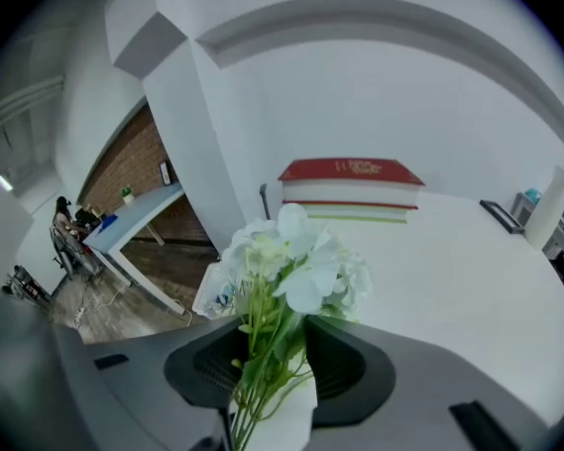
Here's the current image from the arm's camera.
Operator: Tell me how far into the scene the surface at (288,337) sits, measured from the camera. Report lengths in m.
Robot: Around 0.080 metres.
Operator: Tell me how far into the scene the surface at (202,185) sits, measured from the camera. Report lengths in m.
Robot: Around 0.849 metres.
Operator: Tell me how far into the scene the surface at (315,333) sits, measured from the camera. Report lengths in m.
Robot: Around 0.071 metres.
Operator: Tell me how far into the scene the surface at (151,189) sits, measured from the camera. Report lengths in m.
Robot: Around 1.229 metres.
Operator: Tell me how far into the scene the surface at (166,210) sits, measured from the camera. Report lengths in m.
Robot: Around 1.367 metres.
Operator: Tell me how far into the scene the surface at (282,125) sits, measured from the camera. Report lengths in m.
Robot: Around 0.718 metres.
